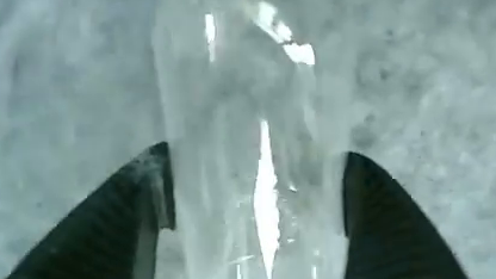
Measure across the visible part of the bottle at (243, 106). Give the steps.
Actual size ≈ 4.2 cm
Endpoints: (162, 106), (342, 106)
Size in pixels = 342 - 162 = 180 px
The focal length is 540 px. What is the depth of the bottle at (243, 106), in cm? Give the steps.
Depth = focal length * actual size / size in pixels = 540 * 4.2 / 180 = 12.6 cm
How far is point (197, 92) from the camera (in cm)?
12.2
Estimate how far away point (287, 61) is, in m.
0.118
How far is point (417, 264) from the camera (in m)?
0.089
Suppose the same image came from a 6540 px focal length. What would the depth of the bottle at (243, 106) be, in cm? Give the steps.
Depth = focal length * actual size / size in pixels = 6540 * 4.2 / 180 = 152.6 cm
